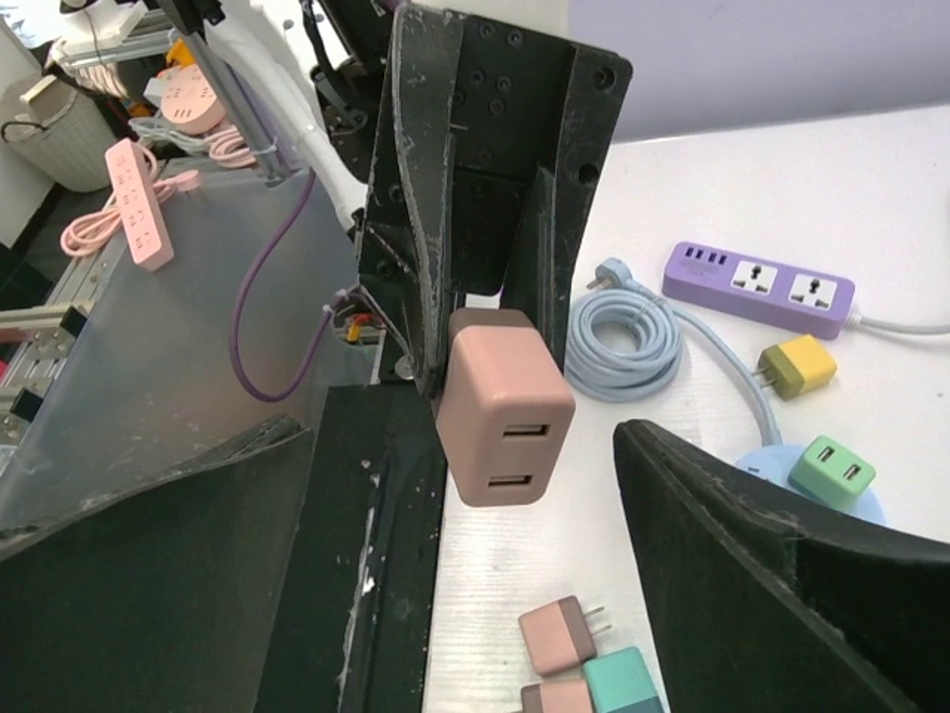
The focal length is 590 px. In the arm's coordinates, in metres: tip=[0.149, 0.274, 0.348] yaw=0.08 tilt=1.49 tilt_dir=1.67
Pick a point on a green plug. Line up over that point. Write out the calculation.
Green plug: pixel (829, 471)
Where the gripper would land: (464, 430)
Gap right in the picture ≈ 0.186 m
Gap up in the picture ≈ 0.085 m, ignoring height (the point only appears below the landing spot because of the viewpoint)
Picture right, in the arm's axes = (cos(yaw), sin(yaw)) = (cos(0.08), sin(0.08)) = (0.997, 0.080)
Picture up, in the arm's axes = (-sin(yaw), cos(yaw)) = (-0.080, 0.997)
Move = gap right * picture right + gap up * picture up = 0.186 * (0.997, 0.080) + 0.085 * (-0.080, 0.997) = (0.179, 0.100) m
New position = tip + move = (0.149, 0.274) + (0.179, 0.100) = (0.328, 0.374) m
Distance to move = sqrt(0.179^2 + 0.100^2) = 0.205 m
Lined up before the move (within 0.02 m)? 0.205 >= 0.02, so no
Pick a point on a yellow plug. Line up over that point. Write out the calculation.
Yellow plug: pixel (796, 364)
Where the gripper would land: (464, 430)
Gap right in the picture ≈ 0.209 m
Gap up in the picture ≈ 0.197 m
Picture right, in the arm's axes = (cos(yaw), sin(yaw)) = (cos(0.08), sin(0.08)) = (0.997, 0.080)
Picture up, in the arm's axes = (-sin(yaw), cos(yaw)) = (-0.080, 0.997)
Move = gap right * picture right + gap up * picture up = 0.209 * (0.997, 0.080) + 0.197 * (-0.080, 0.997) = (0.193, 0.213) m
New position = tip + move = (0.149, 0.274) + (0.193, 0.213) = (0.342, 0.487) m
Distance to move = sqrt(0.193^2 + 0.213^2) = 0.287 m
Lined up before the move (within 0.02 m)? 0.287 >= 0.02, so no
